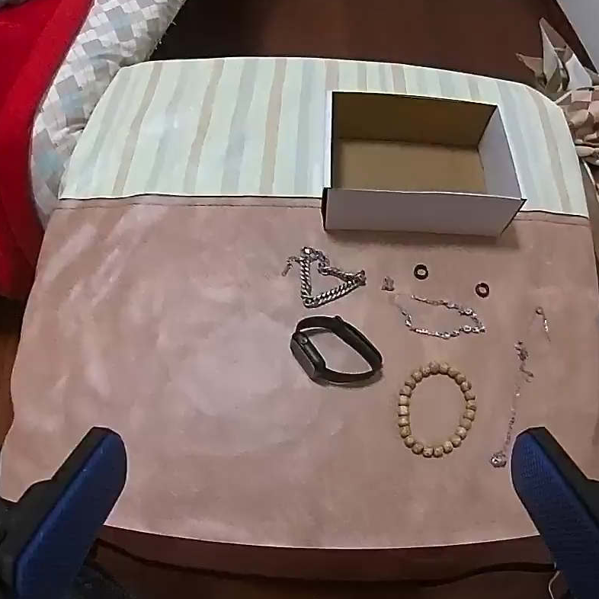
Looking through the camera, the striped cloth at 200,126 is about 48.5 cm away.
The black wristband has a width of 7.5 cm.
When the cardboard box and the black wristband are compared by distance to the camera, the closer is the black wristband.
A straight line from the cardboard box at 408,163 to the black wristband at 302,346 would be 22.3 cm long.
